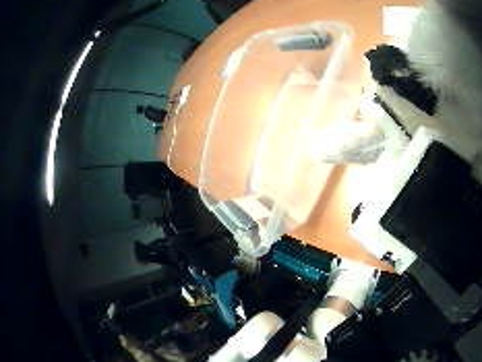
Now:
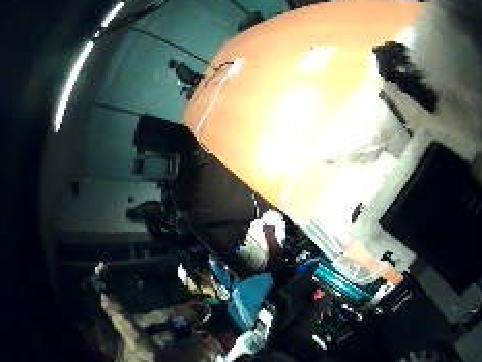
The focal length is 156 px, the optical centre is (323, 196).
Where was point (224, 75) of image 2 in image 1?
[178, 105]
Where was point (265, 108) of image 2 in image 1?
[206, 121]
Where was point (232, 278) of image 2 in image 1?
[211, 281]
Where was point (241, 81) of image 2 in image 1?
[189, 105]
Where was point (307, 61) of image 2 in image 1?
[228, 66]
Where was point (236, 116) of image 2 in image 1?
[190, 137]
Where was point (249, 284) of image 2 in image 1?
[222, 283]
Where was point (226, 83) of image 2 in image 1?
[181, 112]
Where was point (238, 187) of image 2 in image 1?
hidden
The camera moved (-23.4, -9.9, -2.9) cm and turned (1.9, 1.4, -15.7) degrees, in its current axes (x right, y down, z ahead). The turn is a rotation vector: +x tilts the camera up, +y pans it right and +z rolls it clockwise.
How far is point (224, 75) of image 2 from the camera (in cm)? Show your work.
Match in image 1: (178, 105)
Lens distortion: too large to triangulate
Depth: about 100.6 cm
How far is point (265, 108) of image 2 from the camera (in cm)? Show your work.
Match in image 1: (206, 121)
Lens distortion: too large to triangulate
Depth: about 70.7 cm
